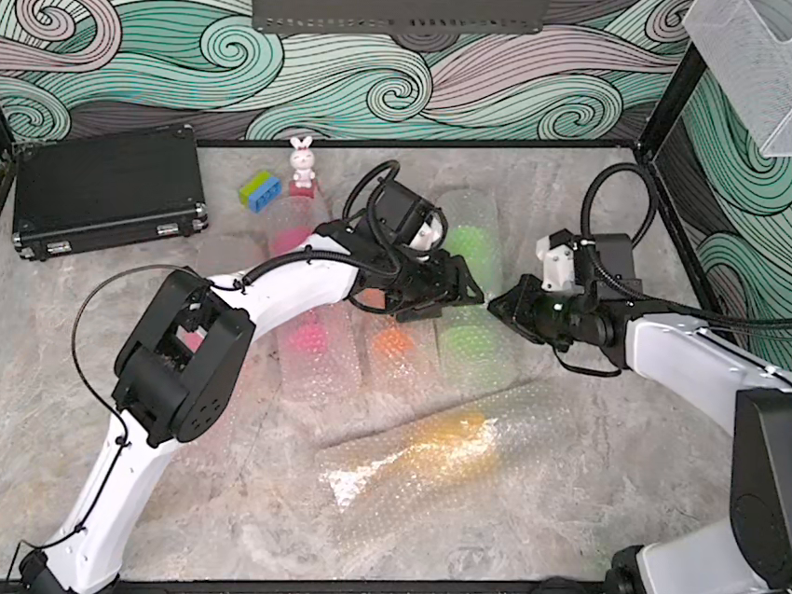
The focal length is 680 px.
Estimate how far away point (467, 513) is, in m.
0.830
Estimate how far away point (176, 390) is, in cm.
57.2
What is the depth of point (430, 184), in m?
1.183
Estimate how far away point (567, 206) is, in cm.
116.8
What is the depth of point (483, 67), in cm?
116.2
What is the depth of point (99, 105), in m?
1.188
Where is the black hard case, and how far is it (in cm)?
(148, 179), 121.9 cm
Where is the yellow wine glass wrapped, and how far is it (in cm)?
(458, 443), 79.5 cm
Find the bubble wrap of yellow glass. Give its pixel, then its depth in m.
(517, 455), 0.802 m
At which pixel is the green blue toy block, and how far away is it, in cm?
(258, 193), 114.8 cm
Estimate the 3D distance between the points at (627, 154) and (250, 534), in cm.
91.7
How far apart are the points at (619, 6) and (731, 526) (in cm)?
81.9
